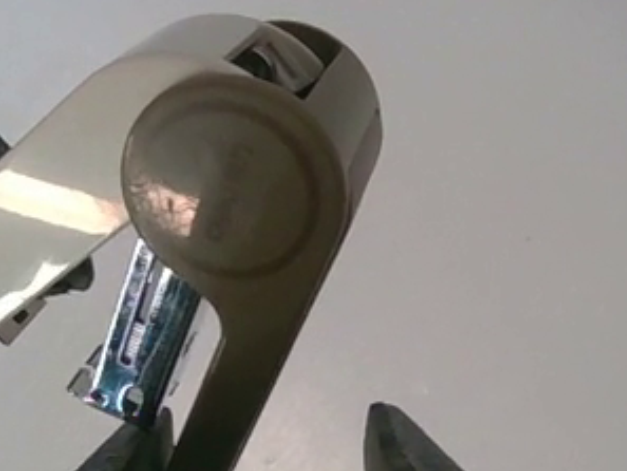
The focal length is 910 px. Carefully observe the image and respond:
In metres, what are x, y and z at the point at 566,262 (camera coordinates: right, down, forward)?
(0.069, 0.008, 0.253)

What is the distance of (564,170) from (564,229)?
0.64 inches

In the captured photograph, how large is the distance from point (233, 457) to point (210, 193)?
0.122 feet

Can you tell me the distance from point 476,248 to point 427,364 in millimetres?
38

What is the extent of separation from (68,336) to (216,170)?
0.846 ft

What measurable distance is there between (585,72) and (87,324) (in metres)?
0.194

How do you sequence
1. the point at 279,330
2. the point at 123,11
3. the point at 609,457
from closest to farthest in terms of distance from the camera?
the point at 279,330 → the point at 609,457 → the point at 123,11

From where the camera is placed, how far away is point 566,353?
25.2 centimetres

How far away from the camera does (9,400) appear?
35.5 cm

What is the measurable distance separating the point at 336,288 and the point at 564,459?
0.280 feet

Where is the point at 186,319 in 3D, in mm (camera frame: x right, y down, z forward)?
(-17, 11, 118)

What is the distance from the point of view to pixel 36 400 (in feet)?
1.143

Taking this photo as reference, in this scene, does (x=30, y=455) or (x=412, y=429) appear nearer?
(x=412, y=429)

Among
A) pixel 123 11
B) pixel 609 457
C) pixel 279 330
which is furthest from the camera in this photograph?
pixel 123 11

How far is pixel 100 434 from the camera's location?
0.332m

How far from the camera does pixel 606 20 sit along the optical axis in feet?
0.821

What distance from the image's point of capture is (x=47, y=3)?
34.9cm

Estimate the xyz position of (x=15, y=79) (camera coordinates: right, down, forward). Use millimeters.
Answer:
(-116, -60, 356)

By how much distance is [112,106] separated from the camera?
0.339 feet

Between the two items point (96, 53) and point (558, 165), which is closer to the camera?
point (558, 165)

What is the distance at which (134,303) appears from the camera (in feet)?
0.385

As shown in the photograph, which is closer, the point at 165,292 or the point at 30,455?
the point at 165,292

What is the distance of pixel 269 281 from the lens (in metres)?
0.105
